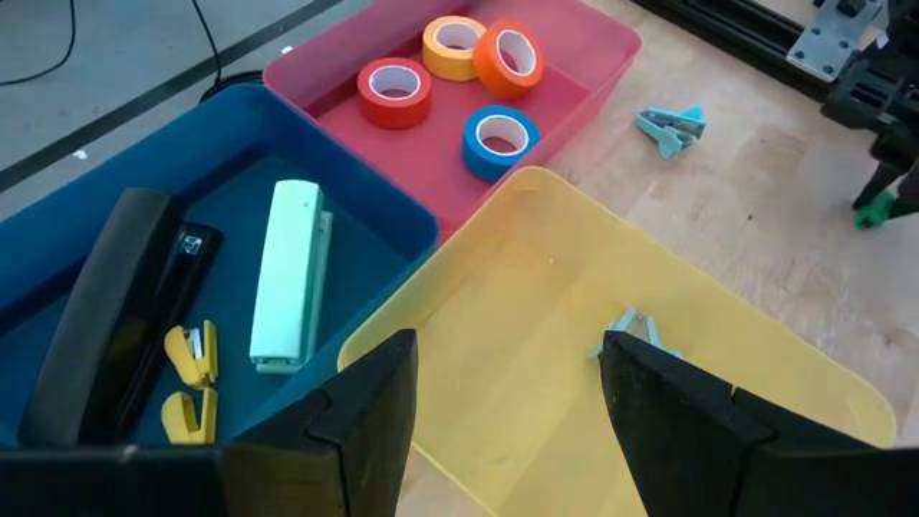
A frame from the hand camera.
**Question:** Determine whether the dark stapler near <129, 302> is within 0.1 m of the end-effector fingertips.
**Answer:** no

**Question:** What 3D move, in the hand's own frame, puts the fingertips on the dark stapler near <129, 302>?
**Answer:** left by 0.192 m, down by 0.050 m, forward by 0.132 m

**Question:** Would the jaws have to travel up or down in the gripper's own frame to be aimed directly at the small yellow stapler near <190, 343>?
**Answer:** down

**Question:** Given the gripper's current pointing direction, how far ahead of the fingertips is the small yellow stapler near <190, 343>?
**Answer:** 0.147 m

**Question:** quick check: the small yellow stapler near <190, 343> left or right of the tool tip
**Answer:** left

